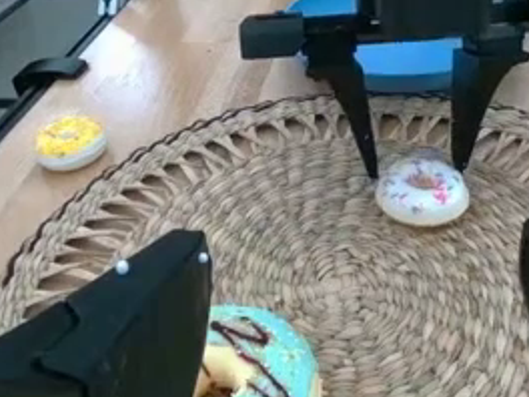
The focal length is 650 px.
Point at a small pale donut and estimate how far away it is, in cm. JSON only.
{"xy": [419, 193], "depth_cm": 33.9}
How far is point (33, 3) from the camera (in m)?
3.247
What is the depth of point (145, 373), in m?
0.073
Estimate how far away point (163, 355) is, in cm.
7.9
